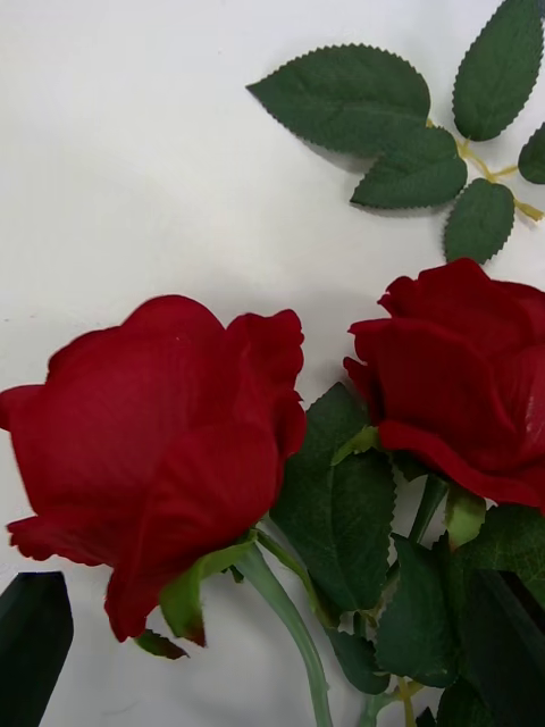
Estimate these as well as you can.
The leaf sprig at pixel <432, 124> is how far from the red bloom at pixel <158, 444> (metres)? approximately 0.189 m
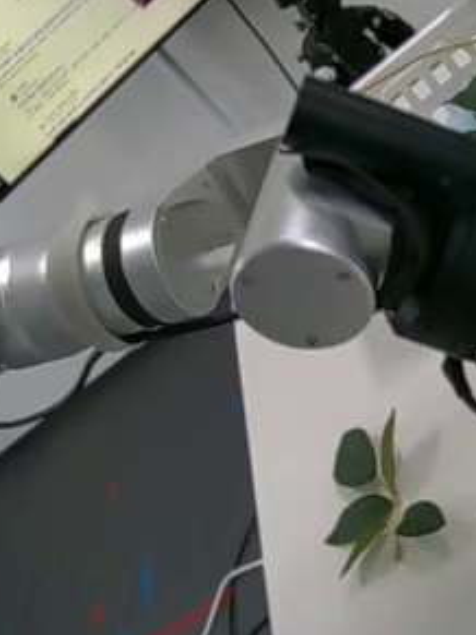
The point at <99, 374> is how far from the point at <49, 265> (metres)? approximately 2.652 m
